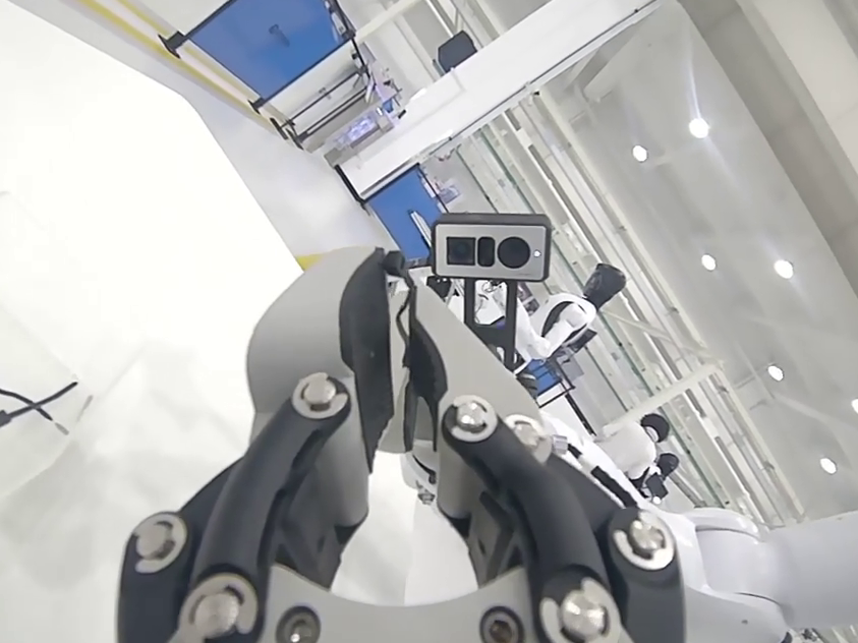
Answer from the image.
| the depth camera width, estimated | 36 millimeters |
